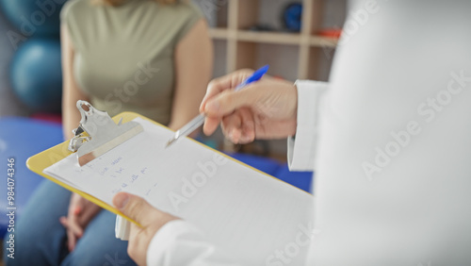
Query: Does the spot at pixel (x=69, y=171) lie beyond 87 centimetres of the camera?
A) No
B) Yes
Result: A
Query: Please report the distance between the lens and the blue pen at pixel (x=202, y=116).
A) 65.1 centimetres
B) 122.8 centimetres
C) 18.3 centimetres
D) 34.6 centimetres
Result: A
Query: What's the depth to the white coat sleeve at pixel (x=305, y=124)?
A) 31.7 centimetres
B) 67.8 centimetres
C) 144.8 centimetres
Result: B
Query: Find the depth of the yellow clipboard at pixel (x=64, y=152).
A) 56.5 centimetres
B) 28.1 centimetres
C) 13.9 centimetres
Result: A
